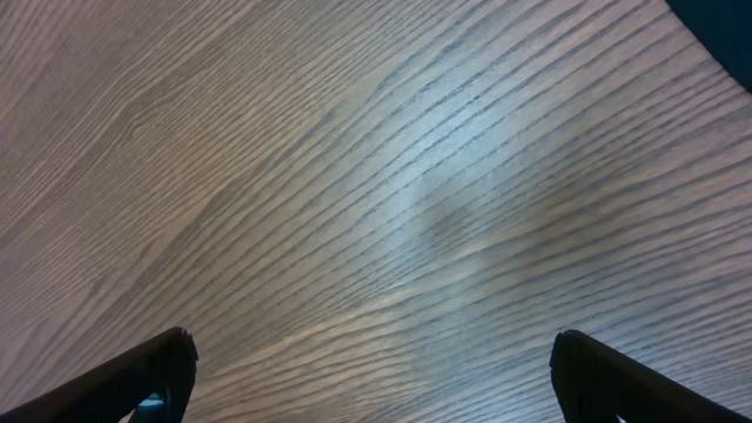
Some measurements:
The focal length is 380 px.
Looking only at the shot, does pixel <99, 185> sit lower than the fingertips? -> no
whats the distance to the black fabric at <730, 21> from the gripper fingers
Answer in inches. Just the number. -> 8.9
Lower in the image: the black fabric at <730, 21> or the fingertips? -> the fingertips
